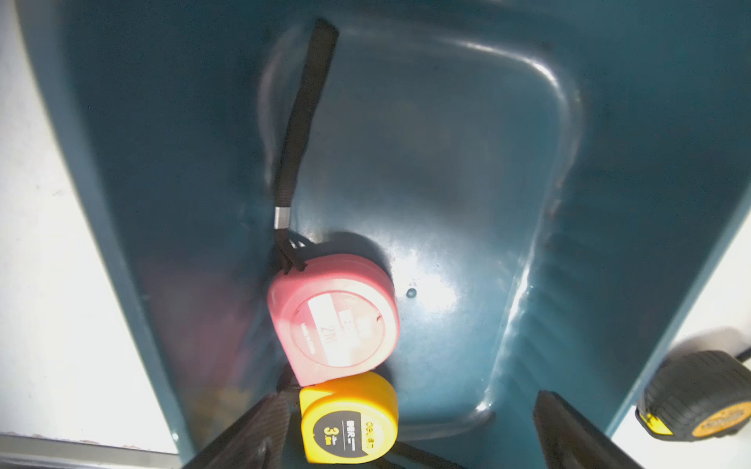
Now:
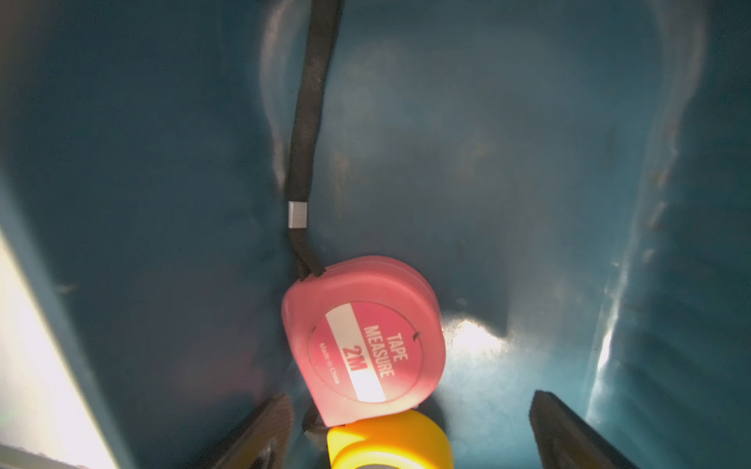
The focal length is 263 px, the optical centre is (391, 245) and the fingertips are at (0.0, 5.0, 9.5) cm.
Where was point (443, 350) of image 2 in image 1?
[398, 328]
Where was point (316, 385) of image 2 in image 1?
[295, 355]
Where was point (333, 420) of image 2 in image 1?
[306, 381]
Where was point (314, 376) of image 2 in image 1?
[294, 349]
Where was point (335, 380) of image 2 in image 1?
[311, 351]
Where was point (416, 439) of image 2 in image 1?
[373, 392]
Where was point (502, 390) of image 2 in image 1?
[437, 354]
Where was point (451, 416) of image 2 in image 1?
[397, 374]
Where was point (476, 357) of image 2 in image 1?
[420, 331]
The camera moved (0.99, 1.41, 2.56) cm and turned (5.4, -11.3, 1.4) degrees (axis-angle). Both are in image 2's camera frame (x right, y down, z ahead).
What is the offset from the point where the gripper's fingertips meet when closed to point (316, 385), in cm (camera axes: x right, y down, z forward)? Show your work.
In image 1: (295, 355)
Lens distortion: small
With the camera's turn undone = (295, 355) rotated by (-5.4, 11.3, -1.4) degrees = (351, 381)
Disparity in x = 351 - 316 = 35 px
Pixels from centre = 351 - 391 = -40 px
Depth = (focal length * move right - pixels from centre * move ahead) / disparity = (263 * 0.99 - (-40) * 2.56) / 35 = (260.37 - (-102.4)) / 35 = 362.77 / 35 = 10.4 cm
Right of the camera ~ -3.0 cm
Down from the camera ~ 5.1 cm
From the fingertips = (right, down, depth) - fingertips = (-3.0, 5.1, 10.4) - (0.0, 5.0, 9.5) = (-3.0, 0.1, 0.9) cm
Would closing now pinch that exact spot? maybe
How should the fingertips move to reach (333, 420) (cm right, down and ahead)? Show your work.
In image 1: (306, 381)
Lens distortion: small
With the camera's turn undone = (306, 381) rotated by (-5.4, 11.3, -1.4) degrees = (361, 409)
Disparity in x = 361 - 333 = 28 px
Pixels from centre = 361 - 391 = -30 px
Depth = (focal length * move right - pixels from centre * move ahead) / disparity = (263 * 0.99 - (-30) * 2.56) / 28 = (260.37 - (-76.8)) / 28 = 337.17 / 28 = 12.0 cm
Right of the camera ~ -2.7 cm
Down from the camera ~ 7.5 cm
From the fingertips = (right, down, depth) - fingertips = (-2.7, 7.5, 12.0) - (0.0, 5.0, 9.5) = (-2.7, 2.5, 2.5) cm
Would closing now pinch that exact spot? no
